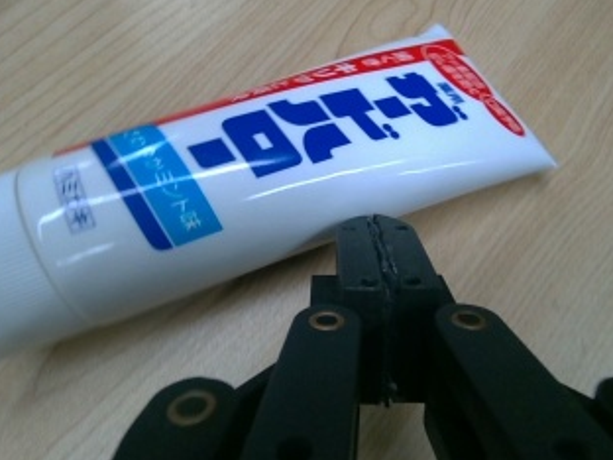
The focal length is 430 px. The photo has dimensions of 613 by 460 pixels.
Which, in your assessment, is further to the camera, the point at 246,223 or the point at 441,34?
the point at 441,34

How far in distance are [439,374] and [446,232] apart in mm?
60

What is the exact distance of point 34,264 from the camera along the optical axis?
0.090 metres

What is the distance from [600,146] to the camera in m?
0.132

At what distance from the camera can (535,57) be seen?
14.5 cm

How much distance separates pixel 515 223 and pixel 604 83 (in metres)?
0.066

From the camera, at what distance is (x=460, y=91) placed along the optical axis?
121 mm

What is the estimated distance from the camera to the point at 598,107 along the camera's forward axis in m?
0.137

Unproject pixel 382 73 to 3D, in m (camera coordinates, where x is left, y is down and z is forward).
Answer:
(-0.022, -0.045, 0.121)

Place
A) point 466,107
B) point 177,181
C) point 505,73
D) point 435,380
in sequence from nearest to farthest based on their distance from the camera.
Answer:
1. point 435,380
2. point 177,181
3. point 466,107
4. point 505,73

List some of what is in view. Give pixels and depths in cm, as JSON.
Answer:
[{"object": "toothpaste tube", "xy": [303, 177], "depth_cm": 10.2}]

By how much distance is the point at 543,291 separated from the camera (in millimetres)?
115

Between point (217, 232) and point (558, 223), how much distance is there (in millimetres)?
98

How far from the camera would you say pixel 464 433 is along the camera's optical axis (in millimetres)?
63

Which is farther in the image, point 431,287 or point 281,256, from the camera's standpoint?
point 281,256

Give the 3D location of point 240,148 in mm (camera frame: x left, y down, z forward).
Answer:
(15, -19, 101)

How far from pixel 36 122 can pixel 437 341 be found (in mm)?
136

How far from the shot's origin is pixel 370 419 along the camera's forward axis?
102 mm
